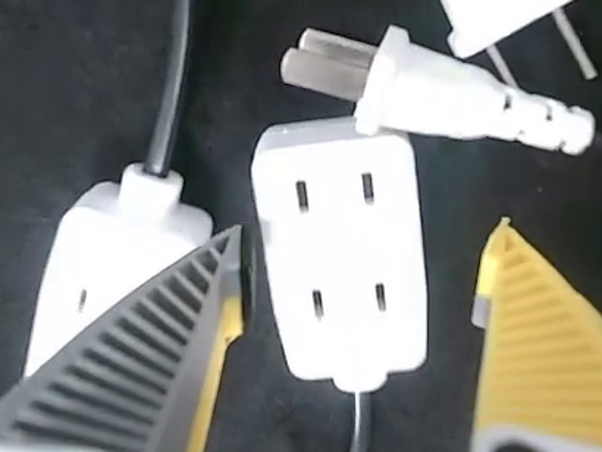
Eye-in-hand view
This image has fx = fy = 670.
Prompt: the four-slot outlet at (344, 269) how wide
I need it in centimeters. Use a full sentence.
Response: To fit around the four-slot outlet at (344, 269), the fingers should spread 2.9 cm.

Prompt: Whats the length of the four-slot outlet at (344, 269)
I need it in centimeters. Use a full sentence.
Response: The real-world length of the four-slot outlet at (344, 269) comes to approximately 5.5 cm.

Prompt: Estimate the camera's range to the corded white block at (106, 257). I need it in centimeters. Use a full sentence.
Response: The z-distance from the camera to the corded white block at (106, 257) is 12.9 cm.

